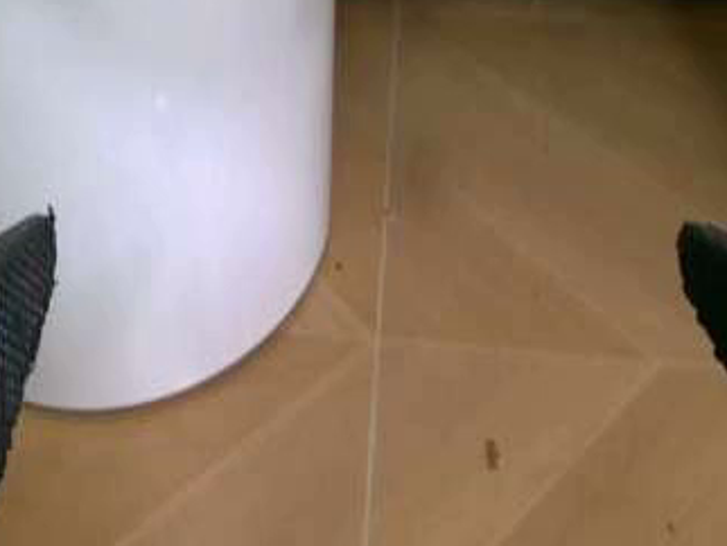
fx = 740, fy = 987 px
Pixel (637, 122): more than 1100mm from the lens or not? Nope.
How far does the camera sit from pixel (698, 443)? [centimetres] About 58.3cm.
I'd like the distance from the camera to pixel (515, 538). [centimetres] About 53.2cm.
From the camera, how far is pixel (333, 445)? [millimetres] About 567mm.
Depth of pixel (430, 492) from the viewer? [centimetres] About 54.8cm.
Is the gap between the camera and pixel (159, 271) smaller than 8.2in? Nope.
